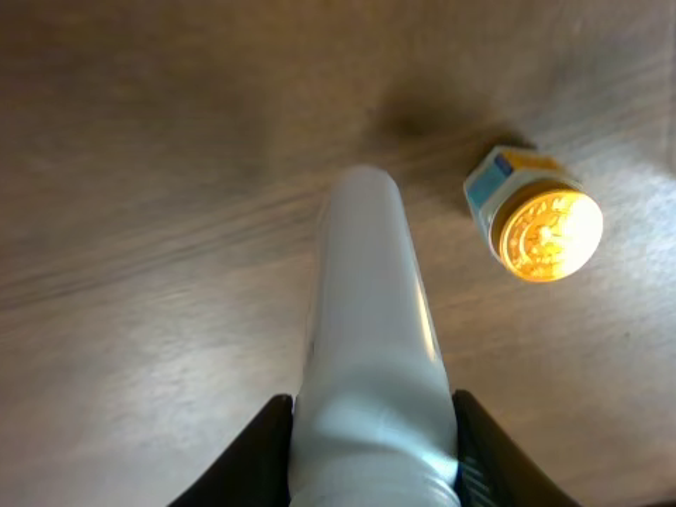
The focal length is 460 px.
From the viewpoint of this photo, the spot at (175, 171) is 20.5 centimeters away.
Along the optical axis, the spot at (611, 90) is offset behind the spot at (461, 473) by 10.6 centimeters.
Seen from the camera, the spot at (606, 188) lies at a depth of 20.6 centimeters.
